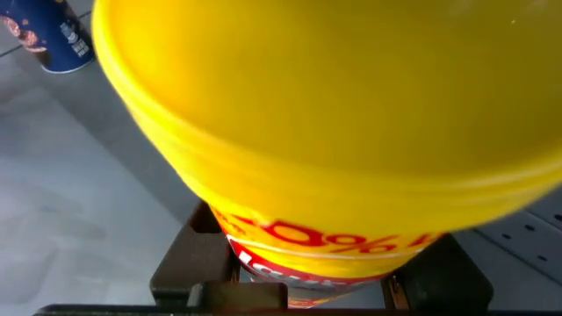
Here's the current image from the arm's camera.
- Please give distance of pixel (97, 68) from pixel (28, 119).
1. 5.1cm
2. 9.3cm
- 2
- I'd like the distance from the camera to pixel (97, 68).
1. 17.8cm
2. 9.1cm
3. 35.1cm
- 3
- Is the gap between the camera and pixel (28, 119) smaller than 20cm?
1. Yes
2. No
- 2
- Find the real distance, not the image one, between pixel (119, 158) and pixel (69, 17).
1. 8.4cm
2. 4.2cm
3. 2.1cm
4. 16.8cm
- 4
- I want to know how far pixel (520, 256) is from the camera.
1. 22.7cm
2. 37.8cm
3. 13.6cm
4. 8.2cm
- 1
